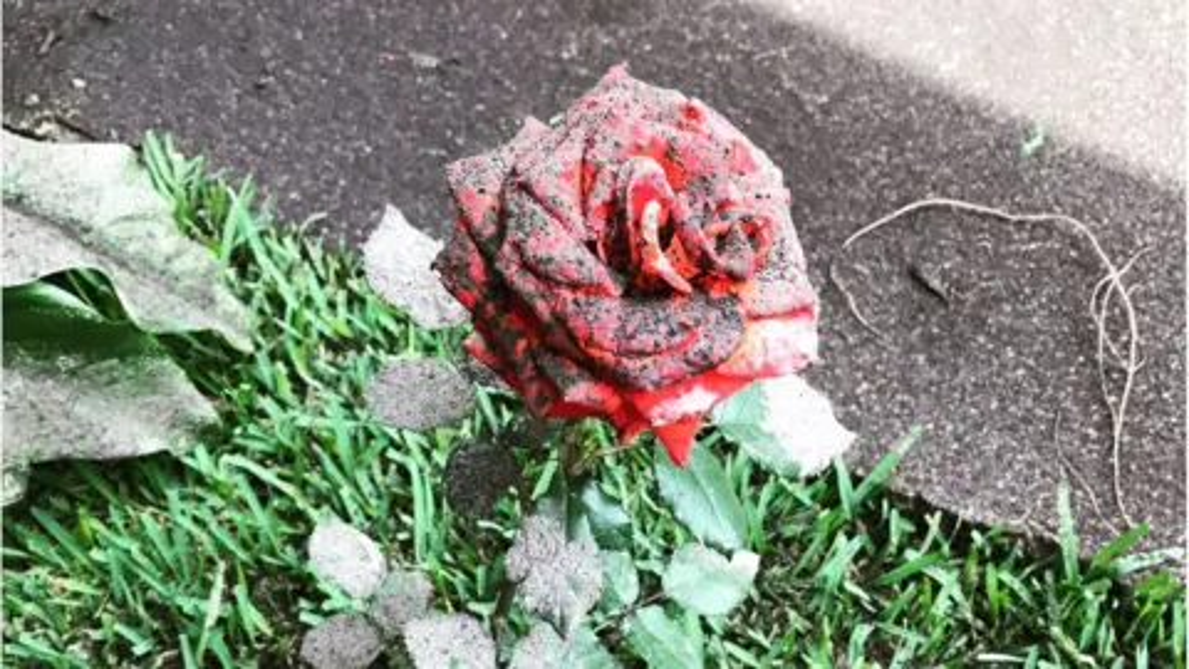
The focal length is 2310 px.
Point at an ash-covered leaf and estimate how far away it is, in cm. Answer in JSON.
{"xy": [783, 424], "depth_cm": 66.0}
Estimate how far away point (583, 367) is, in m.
0.547
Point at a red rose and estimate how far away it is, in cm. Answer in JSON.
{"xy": [630, 261], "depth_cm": 54.2}
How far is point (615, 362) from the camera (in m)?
0.537
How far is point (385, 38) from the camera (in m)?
0.970
